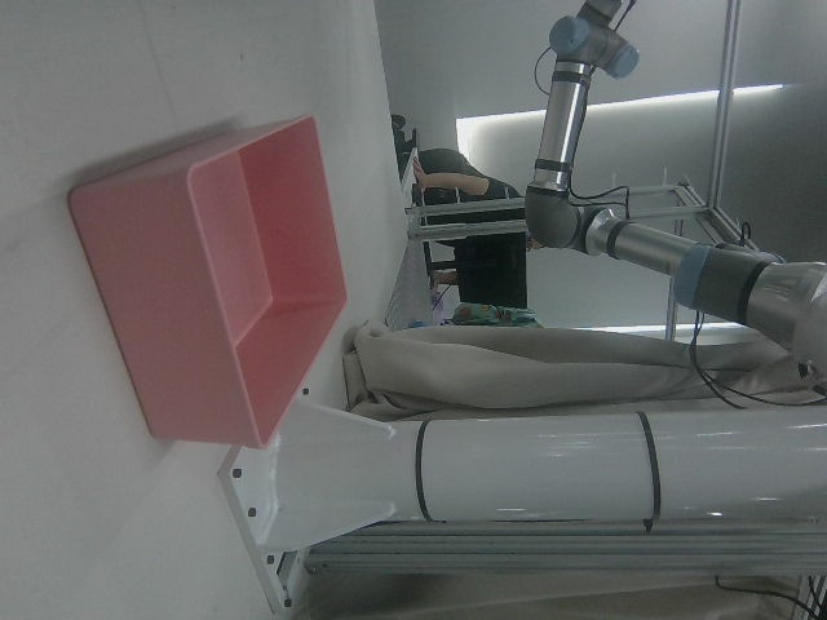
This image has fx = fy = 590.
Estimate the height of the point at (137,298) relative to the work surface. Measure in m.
~0.033 meters
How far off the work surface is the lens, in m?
~0.314 meters
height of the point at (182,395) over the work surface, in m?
~0.044 meters
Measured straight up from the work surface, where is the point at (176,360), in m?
~0.049 meters
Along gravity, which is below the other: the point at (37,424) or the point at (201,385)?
the point at (37,424)
